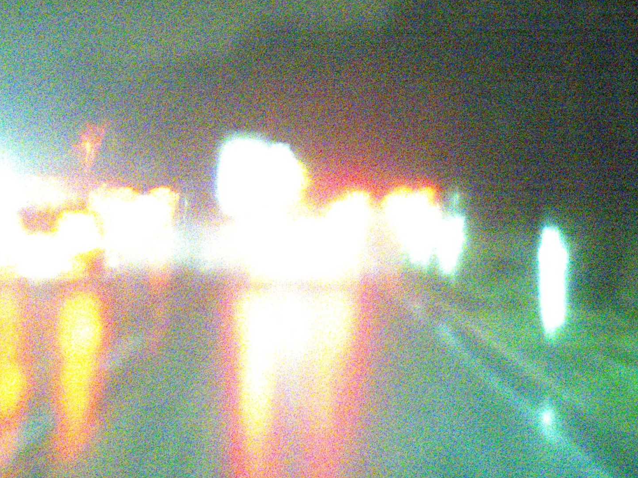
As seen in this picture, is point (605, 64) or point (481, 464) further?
point (605, 64)

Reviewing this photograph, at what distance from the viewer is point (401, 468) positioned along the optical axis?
870 centimetres

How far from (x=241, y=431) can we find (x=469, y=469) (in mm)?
1758

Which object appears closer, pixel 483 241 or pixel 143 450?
pixel 143 450

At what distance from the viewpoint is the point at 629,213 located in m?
32.6

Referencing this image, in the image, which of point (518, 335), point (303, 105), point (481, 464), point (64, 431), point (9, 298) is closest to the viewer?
point (481, 464)

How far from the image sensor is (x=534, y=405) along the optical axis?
1147 cm

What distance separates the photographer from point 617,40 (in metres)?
34.0

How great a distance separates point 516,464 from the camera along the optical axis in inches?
349

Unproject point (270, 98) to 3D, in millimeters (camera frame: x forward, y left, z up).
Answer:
(74944, 2425, 6943)

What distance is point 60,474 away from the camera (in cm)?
857

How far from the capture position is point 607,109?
34177mm

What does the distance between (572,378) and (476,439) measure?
2945mm

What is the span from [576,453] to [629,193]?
78.5ft

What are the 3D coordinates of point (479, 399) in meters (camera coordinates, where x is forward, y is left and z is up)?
(11.54, -1.23, -1.22)

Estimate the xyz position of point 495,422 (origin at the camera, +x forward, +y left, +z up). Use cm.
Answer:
(1046, -122, -126)

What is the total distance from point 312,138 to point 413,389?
2479 inches

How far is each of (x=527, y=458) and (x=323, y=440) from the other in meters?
1.36

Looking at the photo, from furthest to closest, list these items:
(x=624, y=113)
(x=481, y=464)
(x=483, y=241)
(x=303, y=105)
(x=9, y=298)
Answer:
(x=303, y=105)
(x=624, y=113)
(x=483, y=241)
(x=9, y=298)
(x=481, y=464)

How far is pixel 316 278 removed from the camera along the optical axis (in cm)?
2367

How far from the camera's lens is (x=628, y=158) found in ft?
107

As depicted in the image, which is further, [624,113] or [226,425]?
[624,113]

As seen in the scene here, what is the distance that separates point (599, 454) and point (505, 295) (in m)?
13.0
